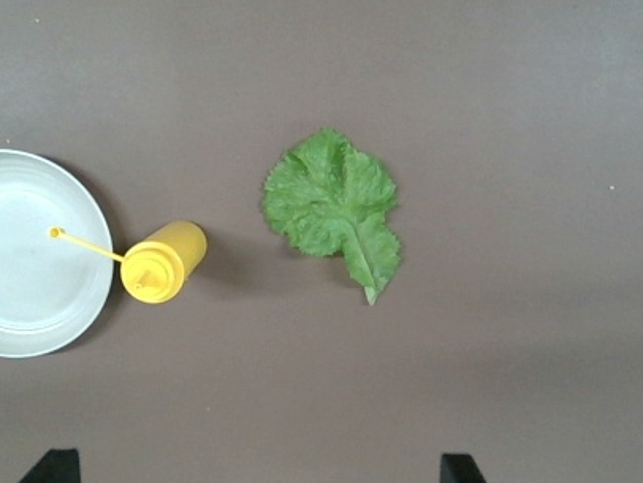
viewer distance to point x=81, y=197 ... 56.8 centimeters
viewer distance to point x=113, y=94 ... 56.8 centimeters
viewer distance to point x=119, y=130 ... 57.3 centimeters
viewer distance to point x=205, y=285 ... 59.7 centimeters
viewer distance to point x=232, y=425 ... 61.8 centimeters
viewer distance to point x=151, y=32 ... 56.2 centimeters
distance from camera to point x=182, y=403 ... 61.3 centimeters
